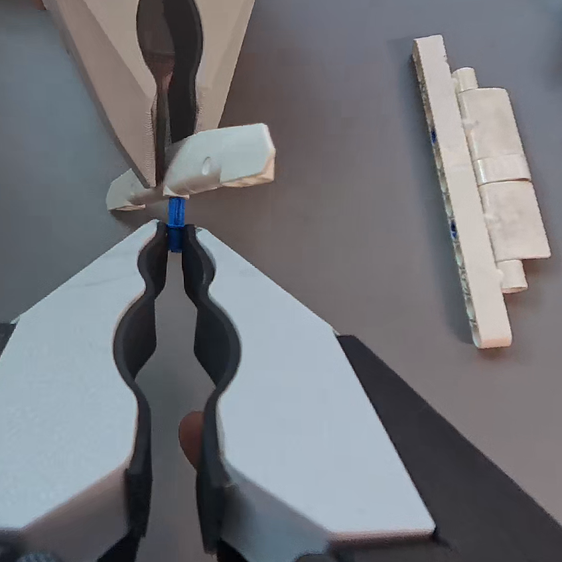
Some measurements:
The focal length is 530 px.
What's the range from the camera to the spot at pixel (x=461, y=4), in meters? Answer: I'd say 0.199m.
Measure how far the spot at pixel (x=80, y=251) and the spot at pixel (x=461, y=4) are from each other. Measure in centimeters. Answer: approx 15.7cm
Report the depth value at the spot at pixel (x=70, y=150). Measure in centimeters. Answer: I'd estimate 19.1cm.
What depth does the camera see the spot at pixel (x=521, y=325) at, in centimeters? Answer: It's roughly 17.0cm from the lens.
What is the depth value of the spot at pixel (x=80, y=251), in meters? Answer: It's 0.180m away.
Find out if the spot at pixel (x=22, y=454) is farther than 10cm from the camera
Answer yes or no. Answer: No.
